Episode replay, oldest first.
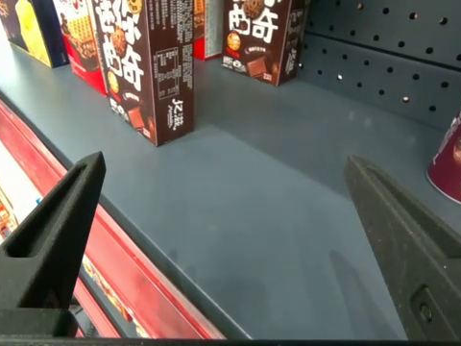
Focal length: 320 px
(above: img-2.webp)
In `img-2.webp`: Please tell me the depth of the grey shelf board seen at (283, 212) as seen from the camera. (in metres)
around 0.236m
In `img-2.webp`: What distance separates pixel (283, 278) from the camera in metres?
around 0.196m
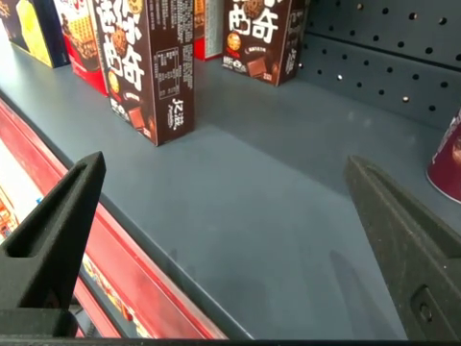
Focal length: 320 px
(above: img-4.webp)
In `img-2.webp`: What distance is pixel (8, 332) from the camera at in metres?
around 0.055m
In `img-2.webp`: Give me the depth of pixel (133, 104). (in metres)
around 0.271m
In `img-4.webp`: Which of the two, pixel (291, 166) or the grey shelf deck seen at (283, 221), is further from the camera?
pixel (291, 166)
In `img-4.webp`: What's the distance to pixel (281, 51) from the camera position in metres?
around 0.354m
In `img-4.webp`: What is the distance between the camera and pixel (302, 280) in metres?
around 0.196m
